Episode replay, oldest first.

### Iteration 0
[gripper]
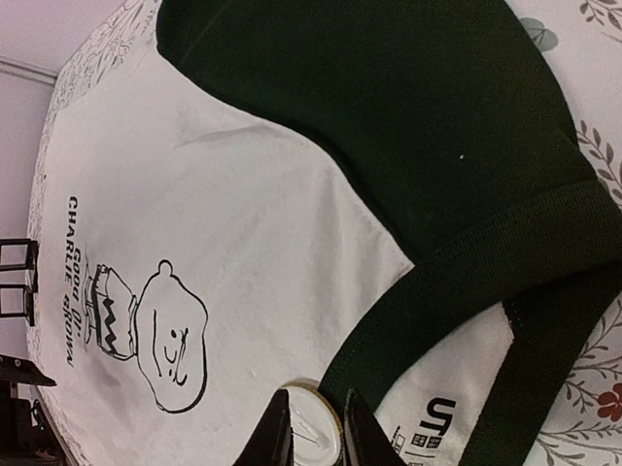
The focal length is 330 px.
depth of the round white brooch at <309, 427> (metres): 0.129
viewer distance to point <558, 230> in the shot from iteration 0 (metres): 0.082

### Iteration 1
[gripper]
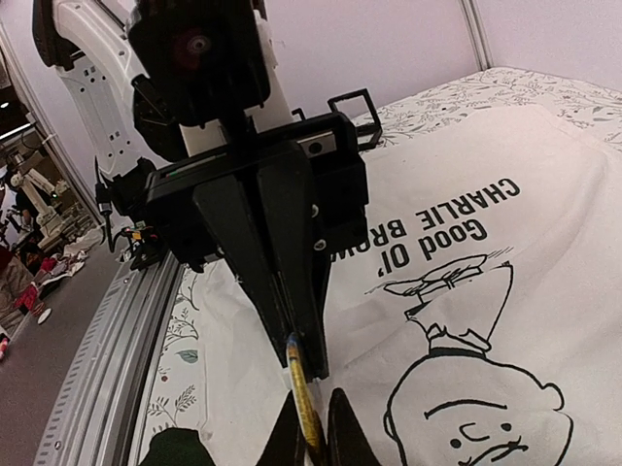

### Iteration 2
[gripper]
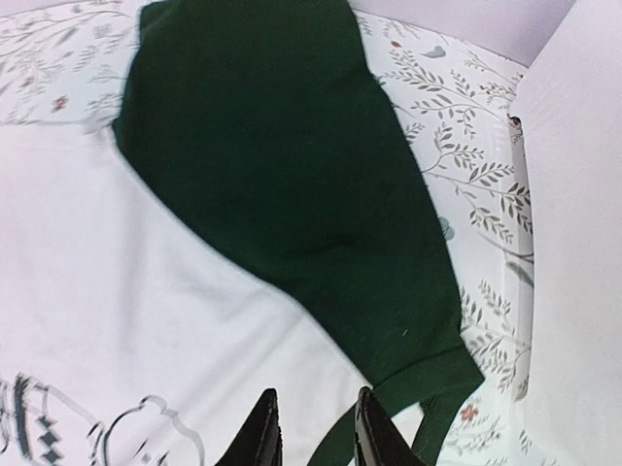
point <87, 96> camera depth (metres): 0.220
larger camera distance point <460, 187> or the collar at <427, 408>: point <460, 187>

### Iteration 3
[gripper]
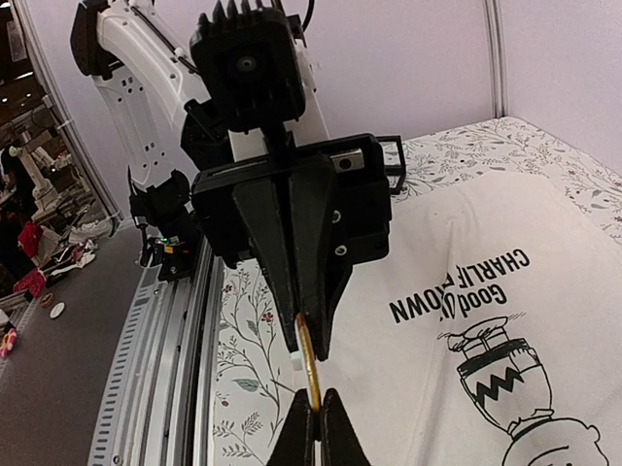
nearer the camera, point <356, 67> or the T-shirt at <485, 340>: T-shirt at <485, 340>
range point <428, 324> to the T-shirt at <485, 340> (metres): 0.063
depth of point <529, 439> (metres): 0.195

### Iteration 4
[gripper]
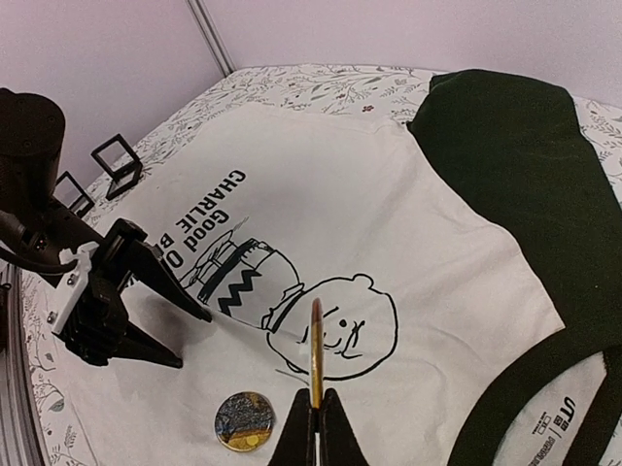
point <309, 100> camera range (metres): 0.495
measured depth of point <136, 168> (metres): 0.542
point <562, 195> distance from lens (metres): 0.227
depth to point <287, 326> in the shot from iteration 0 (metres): 0.139
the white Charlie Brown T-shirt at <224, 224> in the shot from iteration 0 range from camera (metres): 0.165
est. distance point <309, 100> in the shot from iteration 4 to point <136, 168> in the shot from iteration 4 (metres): 0.333
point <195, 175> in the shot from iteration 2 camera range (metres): 0.207
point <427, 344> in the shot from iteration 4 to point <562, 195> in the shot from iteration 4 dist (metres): 0.176
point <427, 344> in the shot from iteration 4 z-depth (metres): 0.195
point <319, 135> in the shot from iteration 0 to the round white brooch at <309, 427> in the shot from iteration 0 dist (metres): 0.127
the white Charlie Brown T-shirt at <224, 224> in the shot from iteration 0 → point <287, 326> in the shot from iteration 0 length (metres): 0.063
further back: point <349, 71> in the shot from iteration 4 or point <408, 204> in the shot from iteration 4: point <349, 71> in the shot from iteration 4
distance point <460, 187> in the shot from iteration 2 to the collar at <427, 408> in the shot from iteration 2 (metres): 0.160
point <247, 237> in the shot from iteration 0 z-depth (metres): 0.155
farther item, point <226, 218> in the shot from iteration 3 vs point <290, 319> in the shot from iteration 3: point <226, 218> in the shot from iteration 3
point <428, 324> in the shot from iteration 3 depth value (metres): 0.324
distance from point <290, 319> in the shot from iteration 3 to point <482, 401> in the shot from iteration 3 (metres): 0.235
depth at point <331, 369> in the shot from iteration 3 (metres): 0.314
